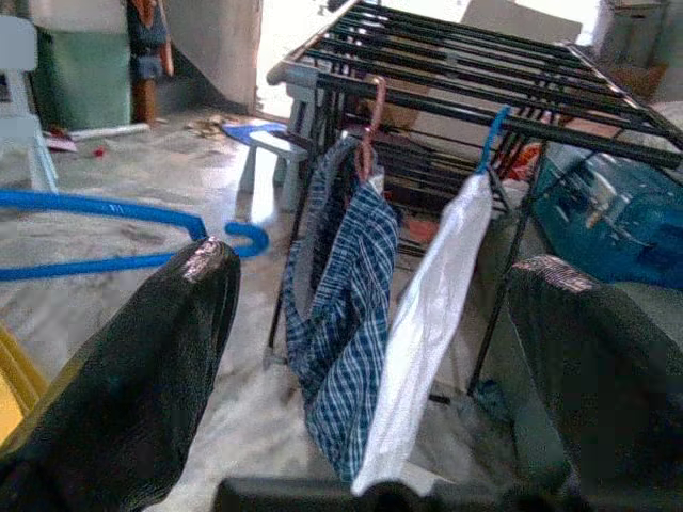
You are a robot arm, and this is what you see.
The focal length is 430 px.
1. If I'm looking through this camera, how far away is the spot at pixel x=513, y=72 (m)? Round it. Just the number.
0.82
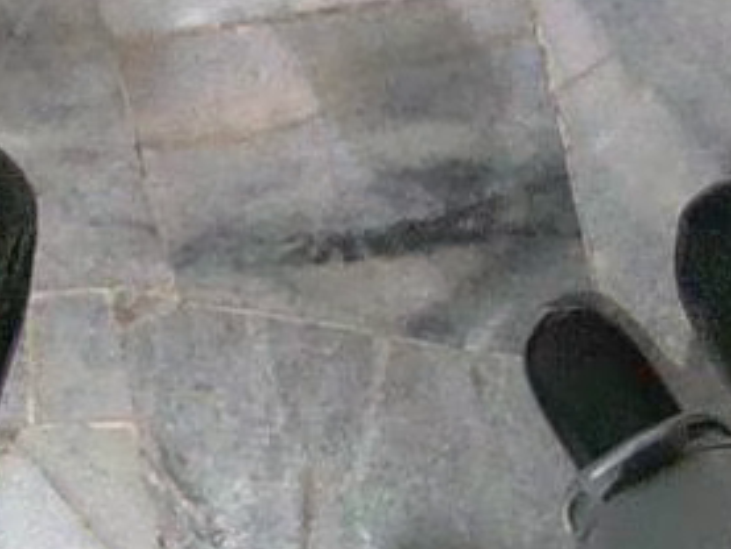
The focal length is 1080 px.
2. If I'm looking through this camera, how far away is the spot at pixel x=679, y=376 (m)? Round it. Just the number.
0.65
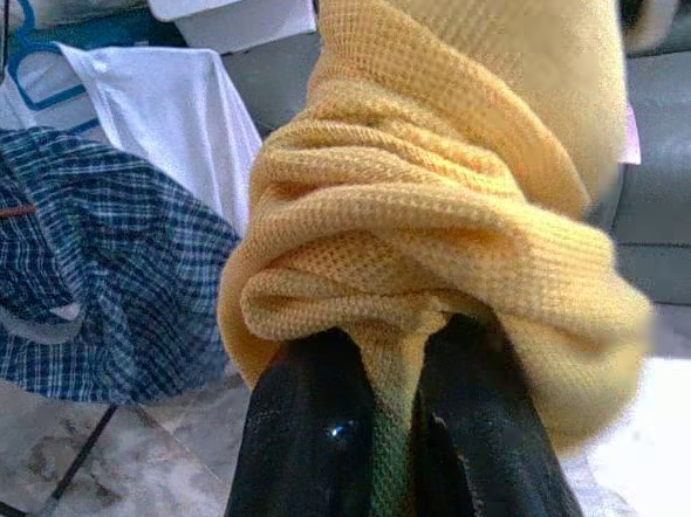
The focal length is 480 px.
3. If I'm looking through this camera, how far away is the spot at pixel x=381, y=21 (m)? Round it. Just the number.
0.07
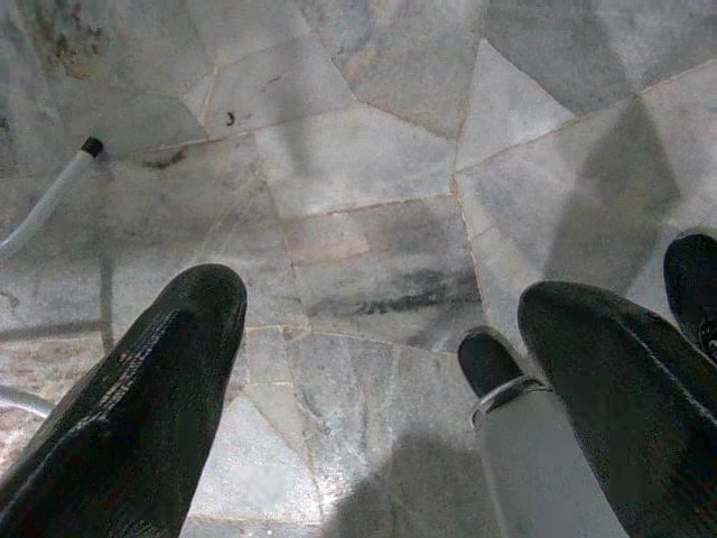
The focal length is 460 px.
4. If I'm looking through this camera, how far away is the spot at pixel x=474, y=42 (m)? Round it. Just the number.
0.64
